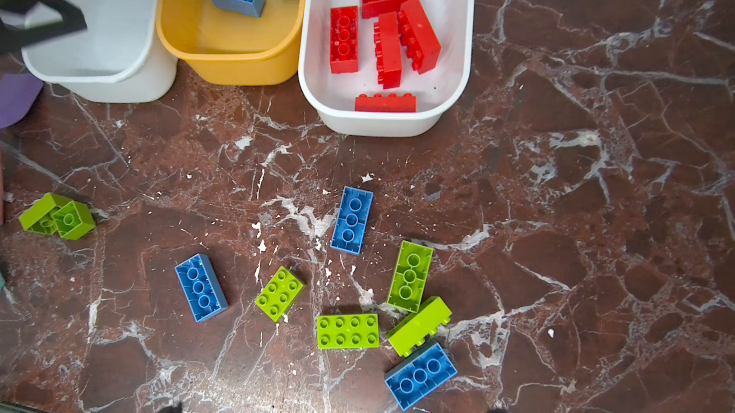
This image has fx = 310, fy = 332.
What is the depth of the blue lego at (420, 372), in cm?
31.0
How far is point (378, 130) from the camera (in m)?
0.323
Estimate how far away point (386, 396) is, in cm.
32.2
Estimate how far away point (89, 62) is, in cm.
41.1
